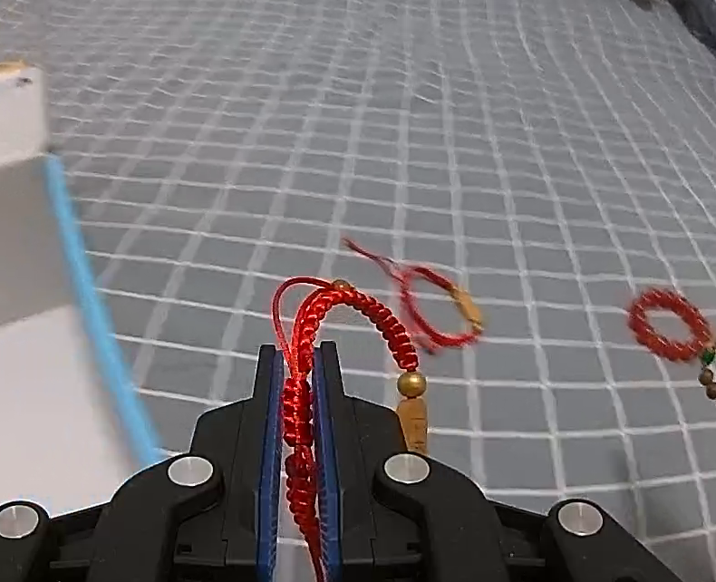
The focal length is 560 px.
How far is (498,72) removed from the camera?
72.8 centimetres

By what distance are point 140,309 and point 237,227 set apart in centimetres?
11.3

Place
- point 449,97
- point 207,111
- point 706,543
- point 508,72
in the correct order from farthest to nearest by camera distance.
point 508,72 > point 449,97 > point 207,111 > point 706,543

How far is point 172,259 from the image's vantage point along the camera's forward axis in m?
0.390

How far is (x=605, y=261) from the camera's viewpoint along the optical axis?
446 millimetres

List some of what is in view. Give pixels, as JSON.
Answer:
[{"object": "red braided cord bracelet", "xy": [304, 418]}]

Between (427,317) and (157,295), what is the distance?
0.184m

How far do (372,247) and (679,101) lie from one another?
0.646m

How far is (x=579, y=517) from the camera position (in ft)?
0.228

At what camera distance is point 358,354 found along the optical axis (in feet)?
1.142

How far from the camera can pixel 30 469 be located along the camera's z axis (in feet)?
0.842

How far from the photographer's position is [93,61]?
2.147ft

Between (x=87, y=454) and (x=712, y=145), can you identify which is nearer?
(x=87, y=454)

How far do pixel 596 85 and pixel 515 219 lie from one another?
1.374 ft

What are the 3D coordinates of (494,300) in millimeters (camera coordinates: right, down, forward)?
(99, 8, 397)

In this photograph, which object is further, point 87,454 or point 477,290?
point 477,290

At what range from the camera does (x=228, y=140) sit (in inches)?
20.74

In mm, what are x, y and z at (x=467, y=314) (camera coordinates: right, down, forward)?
(75, 16, 378)
